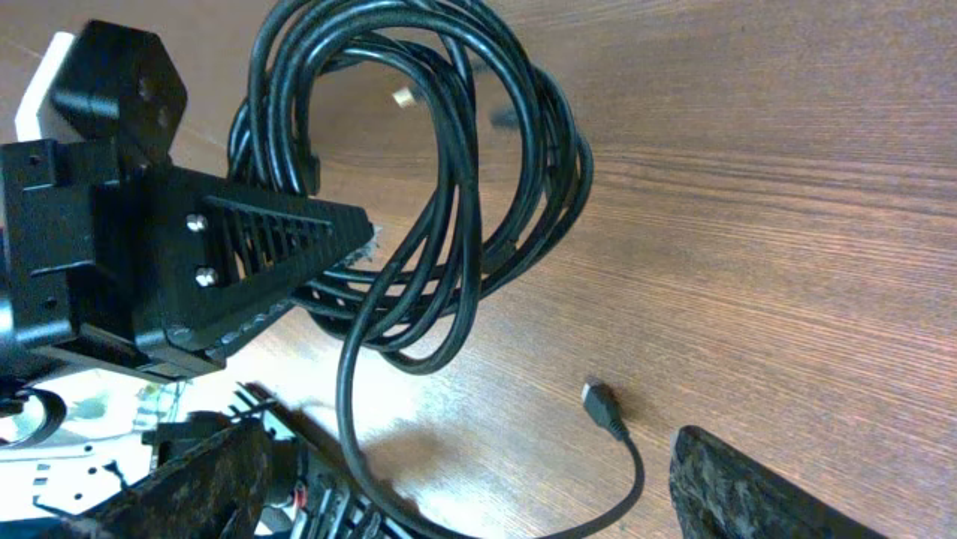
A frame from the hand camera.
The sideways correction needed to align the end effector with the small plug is 89 millimeters right.
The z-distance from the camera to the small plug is 340 millimeters.
